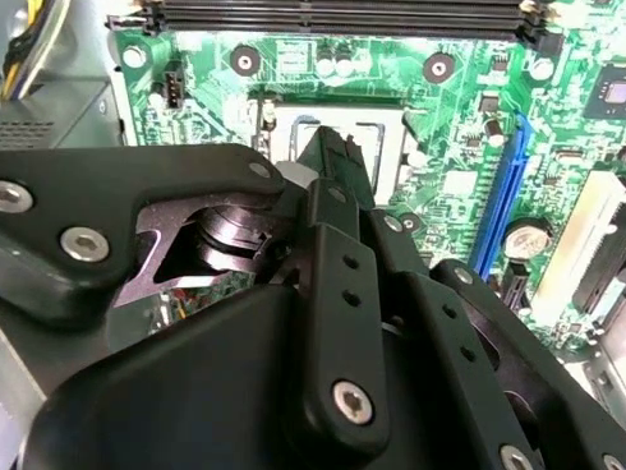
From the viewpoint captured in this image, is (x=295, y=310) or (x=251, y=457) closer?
(x=251, y=457)

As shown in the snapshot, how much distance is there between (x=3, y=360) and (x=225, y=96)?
160mm

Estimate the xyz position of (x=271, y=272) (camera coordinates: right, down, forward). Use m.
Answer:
(-0.010, 0.009, 0.122)

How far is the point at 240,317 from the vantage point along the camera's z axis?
83mm

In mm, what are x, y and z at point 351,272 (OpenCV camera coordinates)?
(7, 7, 97)

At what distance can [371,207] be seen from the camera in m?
0.141

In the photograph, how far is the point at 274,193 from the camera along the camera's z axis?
11.8 cm

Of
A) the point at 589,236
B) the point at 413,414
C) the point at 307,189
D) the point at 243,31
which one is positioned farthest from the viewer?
the point at 589,236

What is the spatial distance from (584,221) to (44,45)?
9.28 inches

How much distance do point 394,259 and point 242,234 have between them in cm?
3.6

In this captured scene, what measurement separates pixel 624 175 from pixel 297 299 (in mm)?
200

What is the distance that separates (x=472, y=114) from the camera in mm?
213

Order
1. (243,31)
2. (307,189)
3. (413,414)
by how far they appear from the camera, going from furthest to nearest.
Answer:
1. (243,31)
2. (307,189)
3. (413,414)

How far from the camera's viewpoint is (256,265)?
12.0cm

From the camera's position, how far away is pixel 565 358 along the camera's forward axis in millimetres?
301

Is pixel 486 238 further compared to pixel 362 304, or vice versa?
pixel 486 238

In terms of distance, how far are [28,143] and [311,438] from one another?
0.509 ft

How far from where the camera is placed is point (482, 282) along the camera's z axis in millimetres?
134

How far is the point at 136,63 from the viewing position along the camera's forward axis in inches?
7.83

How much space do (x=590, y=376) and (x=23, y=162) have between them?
0.315m

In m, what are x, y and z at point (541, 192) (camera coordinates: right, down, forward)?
(0.104, -0.019, 0.236)

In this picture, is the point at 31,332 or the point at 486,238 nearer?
the point at 31,332

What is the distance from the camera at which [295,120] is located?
211mm
